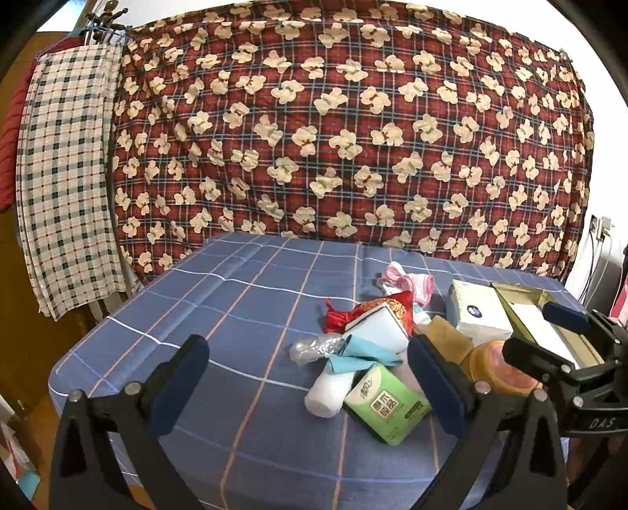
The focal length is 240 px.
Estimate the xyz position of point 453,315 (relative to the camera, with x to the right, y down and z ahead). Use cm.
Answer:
(21.2, 6.8, 29.6)

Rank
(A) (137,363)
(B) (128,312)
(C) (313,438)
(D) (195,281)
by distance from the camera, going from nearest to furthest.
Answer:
1. (C) (313,438)
2. (A) (137,363)
3. (B) (128,312)
4. (D) (195,281)

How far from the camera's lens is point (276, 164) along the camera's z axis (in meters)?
0.54

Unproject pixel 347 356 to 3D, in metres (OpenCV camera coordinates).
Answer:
(0.037, 0.080, 0.208)

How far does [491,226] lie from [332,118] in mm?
525

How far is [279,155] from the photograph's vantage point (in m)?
0.53

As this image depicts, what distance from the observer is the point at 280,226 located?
25.29 inches

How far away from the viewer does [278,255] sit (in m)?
0.53

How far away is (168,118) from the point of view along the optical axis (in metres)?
0.52

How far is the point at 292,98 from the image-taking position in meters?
0.46

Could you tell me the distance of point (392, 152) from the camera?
0.49 meters

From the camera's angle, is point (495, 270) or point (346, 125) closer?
point (346, 125)

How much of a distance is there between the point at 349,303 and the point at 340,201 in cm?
29.1

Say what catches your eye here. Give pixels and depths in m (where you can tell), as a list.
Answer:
- checked cloth (67,177)
- red bear-print quilt (353,137): 0.487 m
- green tissue pack (387,406): 0.172 m
- open gold rectangular tin (510,304): 0.296 m
- yellow-patterned tissue box (477,310): 0.270 m
- teal cloth (353,355): 0.207 m

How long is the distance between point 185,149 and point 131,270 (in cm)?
50.1

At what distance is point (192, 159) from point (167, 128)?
0.500 feet

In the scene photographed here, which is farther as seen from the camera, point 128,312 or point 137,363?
point 128,312

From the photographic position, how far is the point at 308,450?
0.16 metres
